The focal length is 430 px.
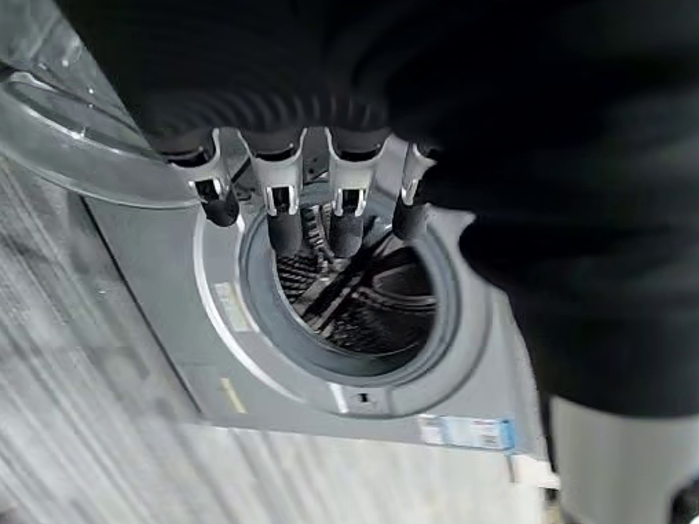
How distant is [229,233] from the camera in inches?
24.50

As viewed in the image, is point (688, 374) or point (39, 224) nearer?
point (688, 374)

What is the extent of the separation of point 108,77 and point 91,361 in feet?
2.265

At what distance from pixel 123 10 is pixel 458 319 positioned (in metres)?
0.542

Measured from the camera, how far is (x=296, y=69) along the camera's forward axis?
0.073 meters

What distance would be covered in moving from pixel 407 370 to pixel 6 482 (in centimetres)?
57.2

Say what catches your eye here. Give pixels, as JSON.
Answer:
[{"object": "drum", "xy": [351, 296]}]

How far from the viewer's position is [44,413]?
1.894 ft

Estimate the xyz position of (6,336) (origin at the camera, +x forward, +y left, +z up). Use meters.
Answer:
(0.547, 0.459, -0.099)

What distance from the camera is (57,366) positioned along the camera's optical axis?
0.597 metres

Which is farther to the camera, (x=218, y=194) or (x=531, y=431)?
(x=531, y=431)

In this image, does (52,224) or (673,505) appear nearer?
(673,505)

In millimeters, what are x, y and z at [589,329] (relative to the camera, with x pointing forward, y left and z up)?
(95, -51, -15)

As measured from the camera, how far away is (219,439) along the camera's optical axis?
834mm

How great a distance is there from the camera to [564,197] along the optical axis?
85 millimetres

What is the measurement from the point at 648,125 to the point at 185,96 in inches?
3.16

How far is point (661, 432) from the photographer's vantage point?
0.095 m

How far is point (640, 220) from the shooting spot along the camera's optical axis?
8.3 cm
